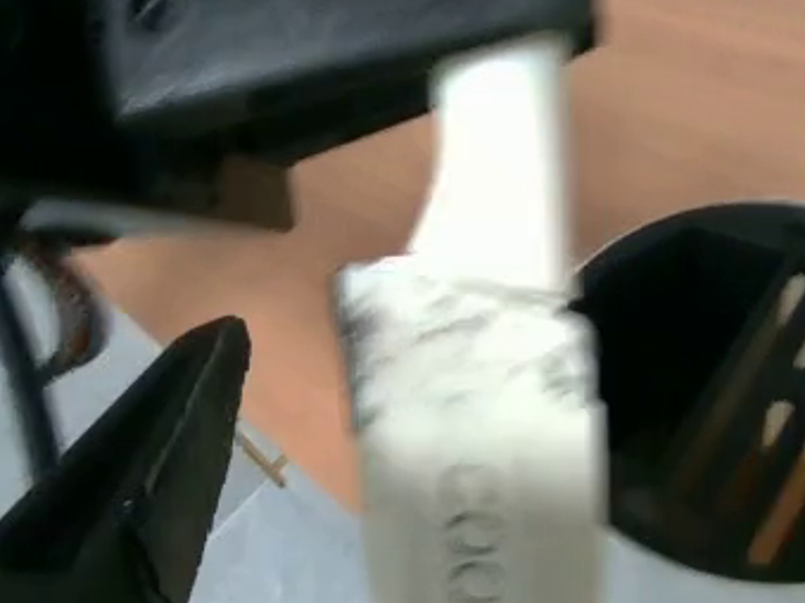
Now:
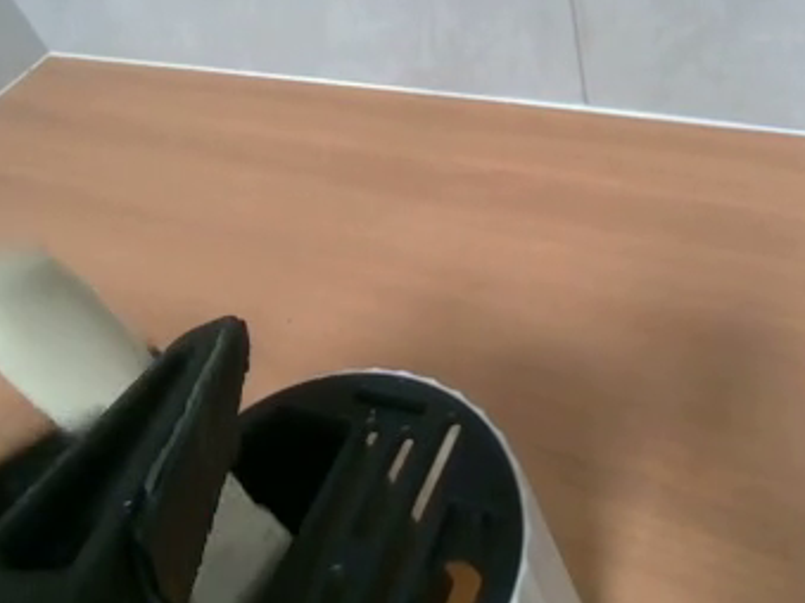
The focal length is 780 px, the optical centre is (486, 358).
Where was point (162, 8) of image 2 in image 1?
out of view
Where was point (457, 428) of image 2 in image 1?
out of view
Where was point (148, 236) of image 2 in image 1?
hidden
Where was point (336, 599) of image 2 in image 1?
[782, 424]
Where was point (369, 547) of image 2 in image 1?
out of view
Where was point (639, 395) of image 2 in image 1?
out of view
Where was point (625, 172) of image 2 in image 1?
out of view
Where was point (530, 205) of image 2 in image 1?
out of view
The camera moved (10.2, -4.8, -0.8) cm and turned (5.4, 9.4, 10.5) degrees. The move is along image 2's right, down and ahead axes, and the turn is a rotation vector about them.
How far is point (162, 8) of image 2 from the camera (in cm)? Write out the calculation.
In image 1: out of view, so can't triangulate
Depth ≈ 85.3 cm
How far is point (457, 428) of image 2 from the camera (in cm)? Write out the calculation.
In image 1: out of view, so can't triangulate
Depth ≈ 28.3 cm
